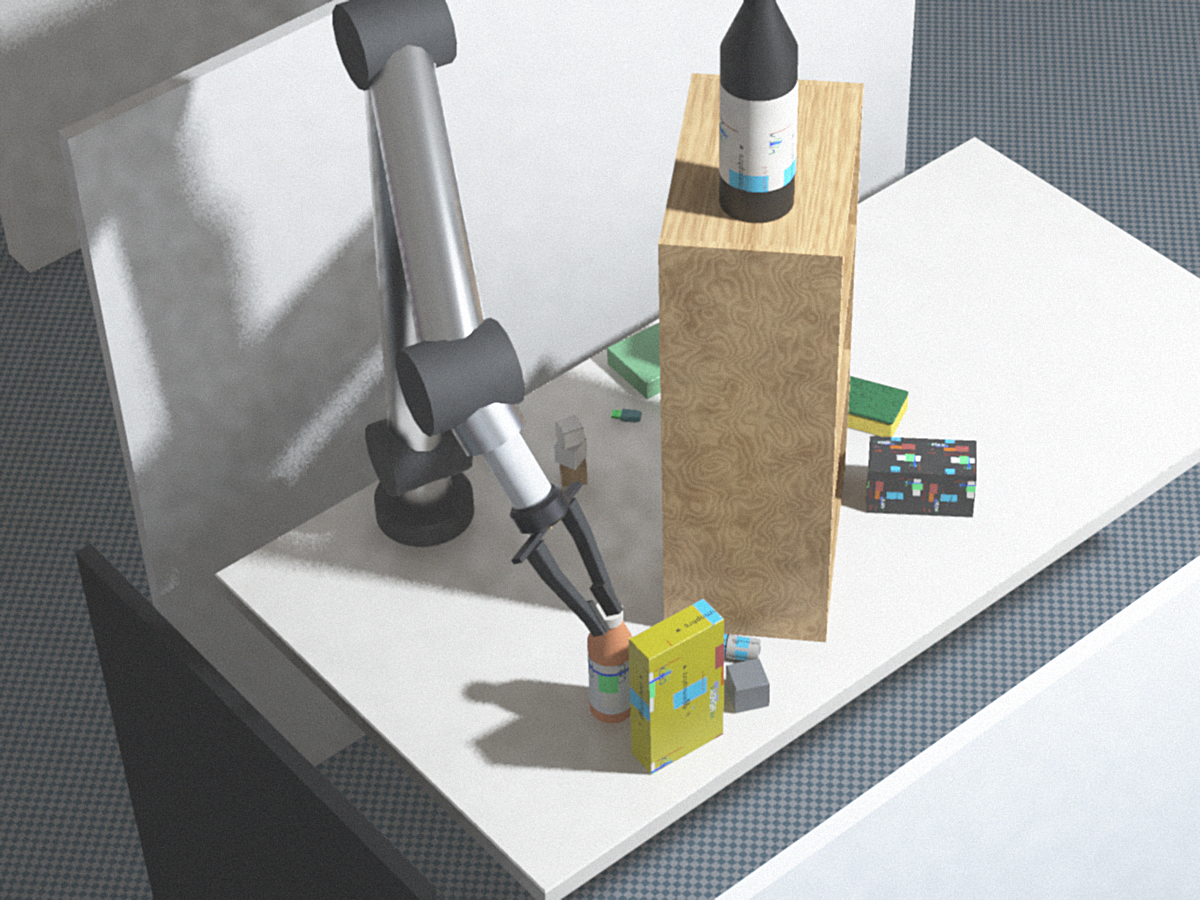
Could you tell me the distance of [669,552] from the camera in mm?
3046

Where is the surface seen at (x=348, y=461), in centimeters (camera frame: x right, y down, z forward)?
(-31.6, 1.4, 348.7)

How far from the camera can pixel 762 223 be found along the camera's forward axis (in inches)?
108.89

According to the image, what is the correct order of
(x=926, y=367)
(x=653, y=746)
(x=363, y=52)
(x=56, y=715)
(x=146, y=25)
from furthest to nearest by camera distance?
(x=146, y=25), (x=56, y=715), (x=926, y=367), (x=653, y=746), (x=363, y=52)

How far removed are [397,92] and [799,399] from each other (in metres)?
0.53

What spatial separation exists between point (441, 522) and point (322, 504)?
0.33 m

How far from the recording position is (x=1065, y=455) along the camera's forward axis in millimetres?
3320

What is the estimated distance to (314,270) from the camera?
3.26 m

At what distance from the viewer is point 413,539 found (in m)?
3.22

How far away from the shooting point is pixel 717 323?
2807 millimetres

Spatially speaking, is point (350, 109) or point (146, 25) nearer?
point (350, 109)

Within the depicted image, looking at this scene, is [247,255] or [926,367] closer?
[247,255]

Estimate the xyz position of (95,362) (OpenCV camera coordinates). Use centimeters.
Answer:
(-80.0, -13.9, 440.0)

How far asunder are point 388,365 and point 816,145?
0.55 m

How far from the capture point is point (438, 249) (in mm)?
2670

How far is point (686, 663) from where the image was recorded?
114.01 inches

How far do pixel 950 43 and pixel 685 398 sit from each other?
2250 mm
